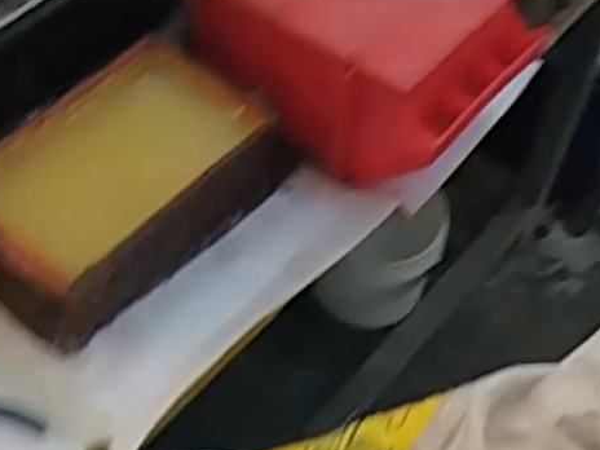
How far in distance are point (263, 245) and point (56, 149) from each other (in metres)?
0.157

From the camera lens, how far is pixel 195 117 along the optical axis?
64.9cm

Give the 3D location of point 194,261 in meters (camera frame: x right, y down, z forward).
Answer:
(-0.073, 0.025, 0.612)

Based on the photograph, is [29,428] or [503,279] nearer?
[29,428]

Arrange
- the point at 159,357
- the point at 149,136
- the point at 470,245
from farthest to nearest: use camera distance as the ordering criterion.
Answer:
the point at 470,245 > the point at 149,136 > the point at 159,357

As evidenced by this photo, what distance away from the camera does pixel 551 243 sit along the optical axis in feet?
5.354

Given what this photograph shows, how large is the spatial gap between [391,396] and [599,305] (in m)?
0.414

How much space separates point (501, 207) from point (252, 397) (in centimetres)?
52.7

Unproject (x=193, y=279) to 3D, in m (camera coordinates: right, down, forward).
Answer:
(-0.073, 0.037, 0.605)

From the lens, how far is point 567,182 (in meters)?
1.670

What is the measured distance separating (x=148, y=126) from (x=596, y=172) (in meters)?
1.250

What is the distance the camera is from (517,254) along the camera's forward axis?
5.250 ft

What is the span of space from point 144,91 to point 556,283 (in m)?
1.097

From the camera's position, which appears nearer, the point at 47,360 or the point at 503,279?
the point at 47,360

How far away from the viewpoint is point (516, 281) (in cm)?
156.9

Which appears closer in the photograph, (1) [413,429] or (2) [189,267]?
(1) [413,429]

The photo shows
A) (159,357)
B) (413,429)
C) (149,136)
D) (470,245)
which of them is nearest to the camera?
(413,429)

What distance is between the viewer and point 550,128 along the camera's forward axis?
1.390m

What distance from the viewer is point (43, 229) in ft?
1.971

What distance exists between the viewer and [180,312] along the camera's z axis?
589 mm

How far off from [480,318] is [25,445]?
109.2 centimetres

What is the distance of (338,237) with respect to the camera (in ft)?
2.037

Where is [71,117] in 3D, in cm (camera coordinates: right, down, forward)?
(-15.8, -7.5, 61.1)
